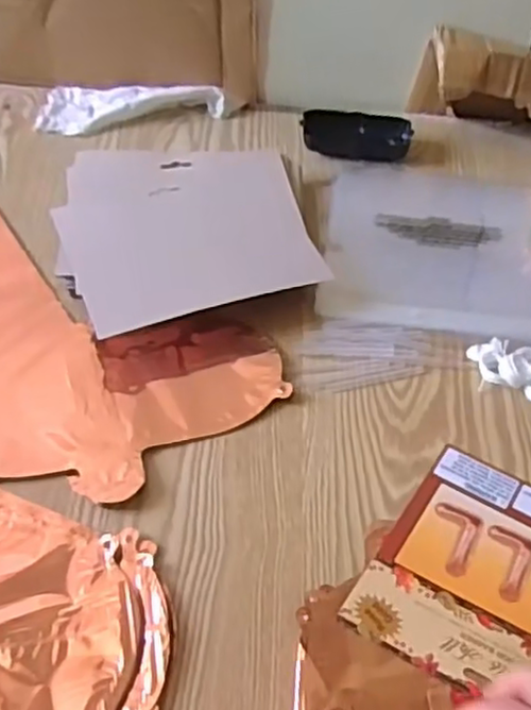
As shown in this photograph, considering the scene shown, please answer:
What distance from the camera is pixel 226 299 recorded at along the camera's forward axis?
616mm

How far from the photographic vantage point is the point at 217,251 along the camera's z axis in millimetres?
633

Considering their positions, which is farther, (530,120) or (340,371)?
(530,120)

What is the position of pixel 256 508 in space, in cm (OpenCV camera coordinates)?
(-0.6, 10.6, 48.2)

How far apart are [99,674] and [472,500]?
26.5 cm

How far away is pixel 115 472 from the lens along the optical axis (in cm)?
49.6

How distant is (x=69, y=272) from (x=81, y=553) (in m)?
0.247

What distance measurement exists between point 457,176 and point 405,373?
0.279m

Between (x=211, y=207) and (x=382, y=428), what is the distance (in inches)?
10.31

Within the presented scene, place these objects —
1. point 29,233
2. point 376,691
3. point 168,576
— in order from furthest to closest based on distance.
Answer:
point 29,233 > point 168,576 > point 376,691

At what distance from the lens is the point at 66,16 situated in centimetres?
79.2

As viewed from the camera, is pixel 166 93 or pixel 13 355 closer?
pixel 13 355

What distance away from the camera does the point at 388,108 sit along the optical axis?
0.864 meters

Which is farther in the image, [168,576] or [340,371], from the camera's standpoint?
[340,371]

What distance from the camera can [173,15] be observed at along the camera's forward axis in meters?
0.784

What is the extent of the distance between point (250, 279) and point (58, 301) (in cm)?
15.7

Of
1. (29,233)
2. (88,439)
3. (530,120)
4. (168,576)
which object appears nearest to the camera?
(168,576)

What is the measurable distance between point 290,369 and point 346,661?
0.235m

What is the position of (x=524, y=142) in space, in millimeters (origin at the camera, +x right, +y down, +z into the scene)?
(287, -229, 802)

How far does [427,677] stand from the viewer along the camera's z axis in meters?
0.393

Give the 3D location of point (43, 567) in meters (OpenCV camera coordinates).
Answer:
(-0.137, 0.133, 0.447)

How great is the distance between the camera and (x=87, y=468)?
19.77 inches

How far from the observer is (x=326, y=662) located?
0.400 meters
